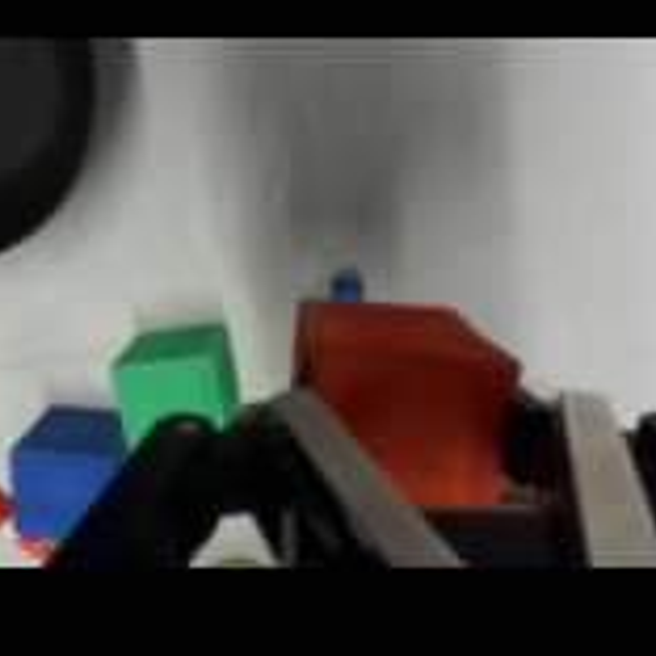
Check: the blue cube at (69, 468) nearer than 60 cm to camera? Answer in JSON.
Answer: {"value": true}
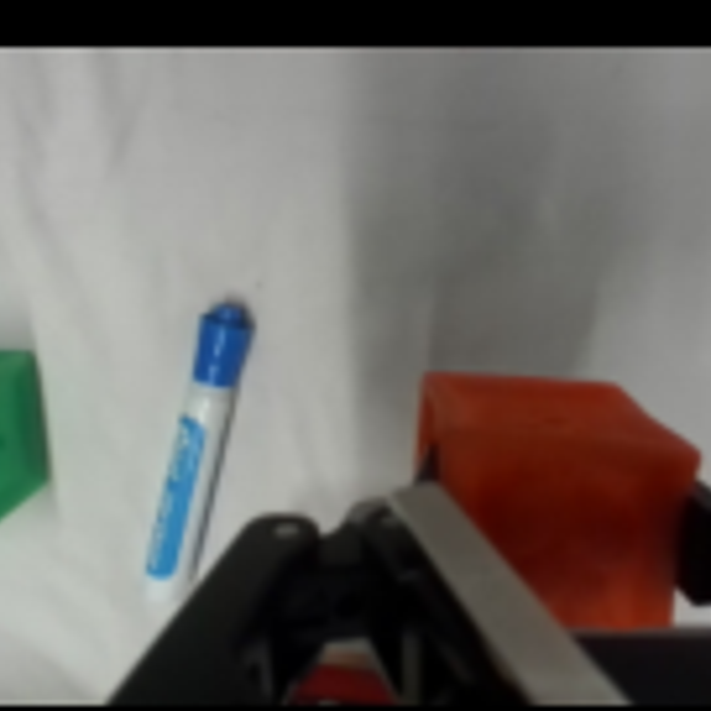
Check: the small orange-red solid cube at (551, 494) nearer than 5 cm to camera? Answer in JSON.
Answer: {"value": false}
